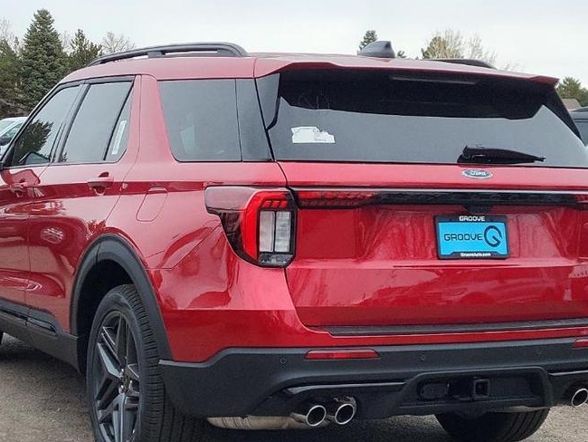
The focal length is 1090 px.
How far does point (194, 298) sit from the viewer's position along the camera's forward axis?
398cm

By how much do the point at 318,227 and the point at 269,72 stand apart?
675 millimetres

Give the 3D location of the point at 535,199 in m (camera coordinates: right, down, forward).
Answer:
(0.93, -0.08, 4.19)

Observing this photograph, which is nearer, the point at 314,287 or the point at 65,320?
the point at 314,287

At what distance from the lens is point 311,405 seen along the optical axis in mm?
3868

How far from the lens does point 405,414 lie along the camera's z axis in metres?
3.94

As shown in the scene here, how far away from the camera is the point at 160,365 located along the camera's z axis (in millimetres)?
4134

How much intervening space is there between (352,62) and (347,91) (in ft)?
0.39

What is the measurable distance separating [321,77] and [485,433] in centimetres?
207

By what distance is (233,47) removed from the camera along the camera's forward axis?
4619mm

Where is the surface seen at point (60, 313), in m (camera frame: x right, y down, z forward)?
(-1.12, 0.44, 5.19)

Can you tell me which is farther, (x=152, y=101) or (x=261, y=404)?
(x=152, y=101)

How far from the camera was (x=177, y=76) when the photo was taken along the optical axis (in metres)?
4.60

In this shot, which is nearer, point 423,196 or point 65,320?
point 423,196

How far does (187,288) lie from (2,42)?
79320mm

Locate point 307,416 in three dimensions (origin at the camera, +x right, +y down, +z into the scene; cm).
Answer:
(5, 69, 387)

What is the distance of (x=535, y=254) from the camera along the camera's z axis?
13.8ft

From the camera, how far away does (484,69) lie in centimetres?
456

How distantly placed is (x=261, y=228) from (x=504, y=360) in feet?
3.44

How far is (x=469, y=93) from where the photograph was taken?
14.4ft

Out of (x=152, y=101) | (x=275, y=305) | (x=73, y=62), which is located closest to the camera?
(x=275, y=305)

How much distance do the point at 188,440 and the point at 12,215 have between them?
212 cm

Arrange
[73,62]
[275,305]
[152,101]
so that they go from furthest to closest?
[73,62], [152,101], [275,305]
